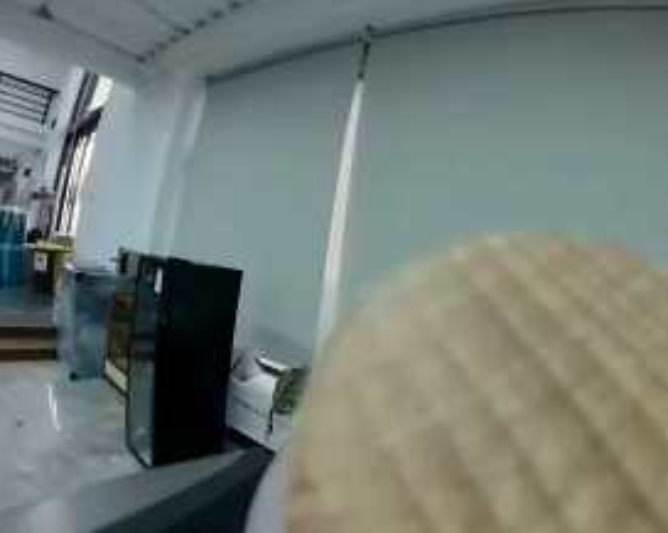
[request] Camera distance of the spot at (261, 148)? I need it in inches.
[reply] Around 103.2 in.
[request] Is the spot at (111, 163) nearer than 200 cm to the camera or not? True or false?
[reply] False.
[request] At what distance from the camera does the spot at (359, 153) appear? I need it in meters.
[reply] Around 2.048 m.
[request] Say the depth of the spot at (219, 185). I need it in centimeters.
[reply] Around 289.8 cm.
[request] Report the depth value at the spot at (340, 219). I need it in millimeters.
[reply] Around 2087 mm.
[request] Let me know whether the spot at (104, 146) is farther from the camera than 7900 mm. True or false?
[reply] False.
